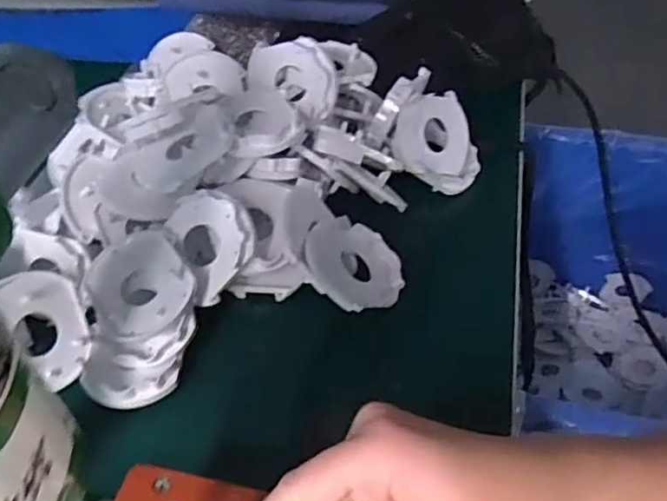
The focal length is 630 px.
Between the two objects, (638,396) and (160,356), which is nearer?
(160,356)

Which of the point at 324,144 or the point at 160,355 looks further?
the point at 324,144

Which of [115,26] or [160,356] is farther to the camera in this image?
[115,26]

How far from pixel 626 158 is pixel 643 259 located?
173mm

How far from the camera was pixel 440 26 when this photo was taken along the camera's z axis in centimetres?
53.6

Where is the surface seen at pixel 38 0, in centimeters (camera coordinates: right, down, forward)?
(-38.5, -32.6, 80.4)

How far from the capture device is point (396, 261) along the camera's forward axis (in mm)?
426

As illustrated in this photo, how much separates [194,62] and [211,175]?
9.5cm

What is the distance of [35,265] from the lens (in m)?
0.398

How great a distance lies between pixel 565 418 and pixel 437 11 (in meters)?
0.364

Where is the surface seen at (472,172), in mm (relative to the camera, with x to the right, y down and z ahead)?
(106, -60, 486)

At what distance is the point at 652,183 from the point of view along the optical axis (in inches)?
32.40

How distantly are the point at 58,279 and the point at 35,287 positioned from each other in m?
0.015

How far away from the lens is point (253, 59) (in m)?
0.452

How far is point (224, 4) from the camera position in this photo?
56.0 cm

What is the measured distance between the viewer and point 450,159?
48.2 cm

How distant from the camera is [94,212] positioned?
1.300 ft

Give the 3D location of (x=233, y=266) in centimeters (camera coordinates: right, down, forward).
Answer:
(-6.0, 0.9, 37.3)

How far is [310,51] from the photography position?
43.0cm

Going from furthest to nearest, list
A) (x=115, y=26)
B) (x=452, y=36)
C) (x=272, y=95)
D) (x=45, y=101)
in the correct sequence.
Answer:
(x=115, y=26), (x=452, y=36), (x=272, y=95), (x=45, y=101)

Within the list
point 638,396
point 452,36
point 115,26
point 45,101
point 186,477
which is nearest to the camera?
point 45,101

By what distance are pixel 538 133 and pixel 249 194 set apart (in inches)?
20.50

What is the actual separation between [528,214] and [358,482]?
2.414 ft
